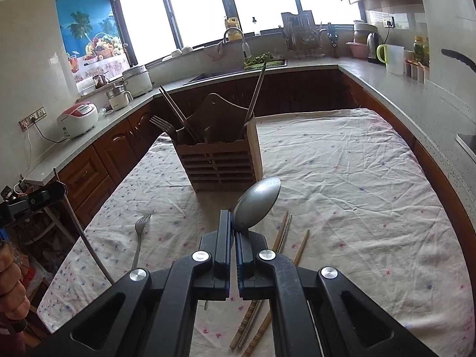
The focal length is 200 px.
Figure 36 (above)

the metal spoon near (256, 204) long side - 1.4 inches
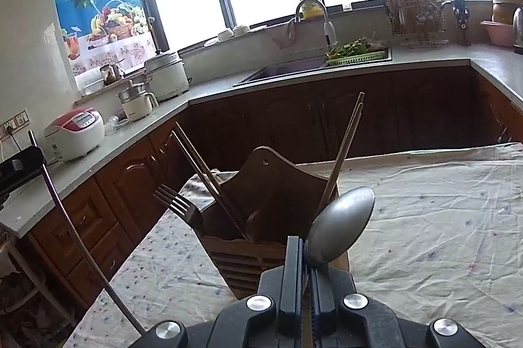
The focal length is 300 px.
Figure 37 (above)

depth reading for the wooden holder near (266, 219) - 11.9 inches
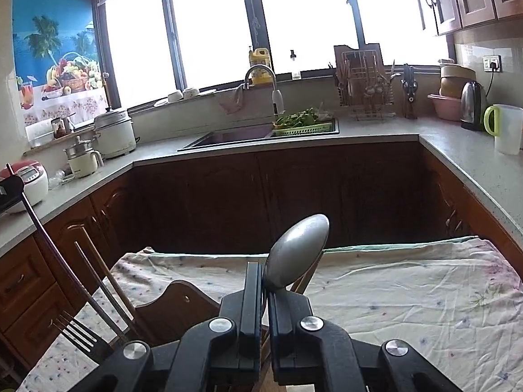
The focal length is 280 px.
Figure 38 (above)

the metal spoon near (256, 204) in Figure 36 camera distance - 4.0 inches
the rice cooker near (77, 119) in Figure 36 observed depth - 42.0 inches
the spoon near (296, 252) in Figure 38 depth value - 4.0 inches
